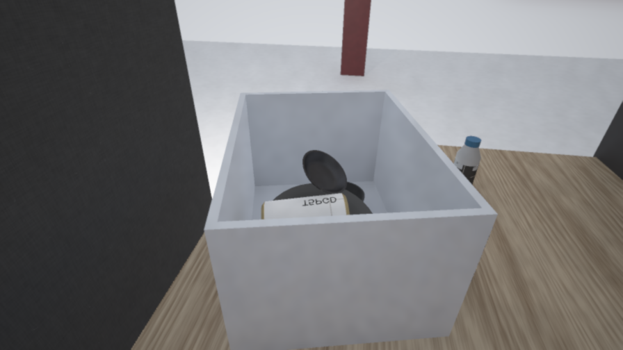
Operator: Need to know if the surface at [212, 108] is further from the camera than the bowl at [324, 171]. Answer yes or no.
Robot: yes
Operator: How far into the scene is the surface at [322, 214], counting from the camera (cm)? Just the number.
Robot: 45.7
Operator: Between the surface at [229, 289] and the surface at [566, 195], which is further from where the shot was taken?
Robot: surface at [566, 195]
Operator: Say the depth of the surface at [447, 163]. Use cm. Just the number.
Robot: 43.5
